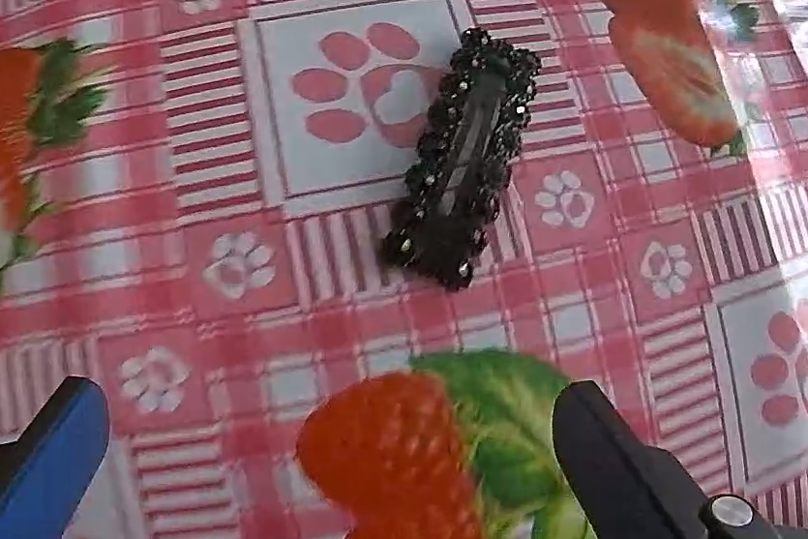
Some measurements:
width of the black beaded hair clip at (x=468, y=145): 2.8 cm
